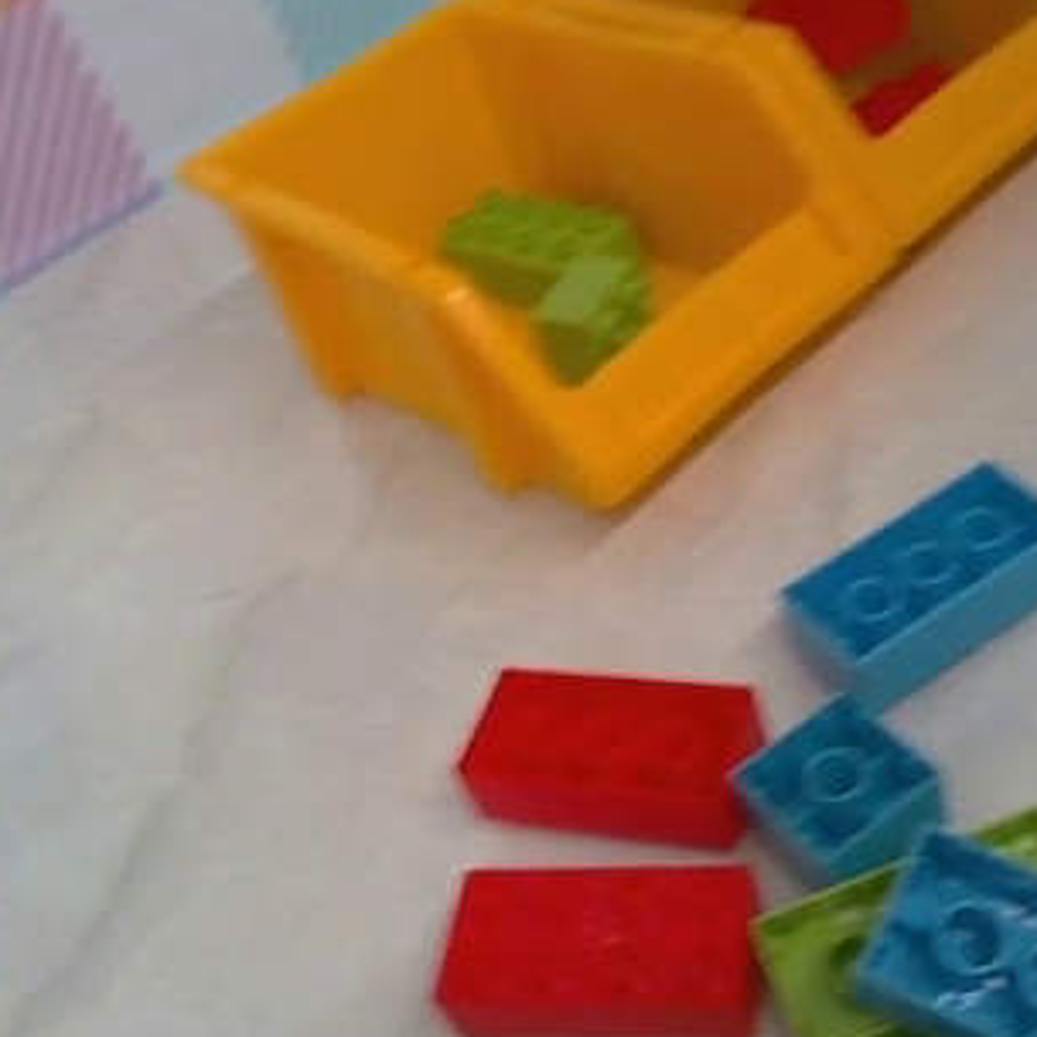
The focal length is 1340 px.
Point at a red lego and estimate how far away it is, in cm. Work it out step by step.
Position in the image: (564, 956)
Opposite edges: (445, 956), (752, 956)
Size in pixels = 752 - 445 = 307 px
Actual size ~ 6.3 cm
Distance from the camera = focal length * actual size / size in pixels = 1340 * 6.3 / 307 = 27.5 cm
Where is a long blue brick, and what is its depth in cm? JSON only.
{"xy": [987, 950], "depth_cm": 23.8}
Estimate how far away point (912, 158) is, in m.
0.385
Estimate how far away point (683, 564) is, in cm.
35.7
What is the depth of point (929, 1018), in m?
0.230
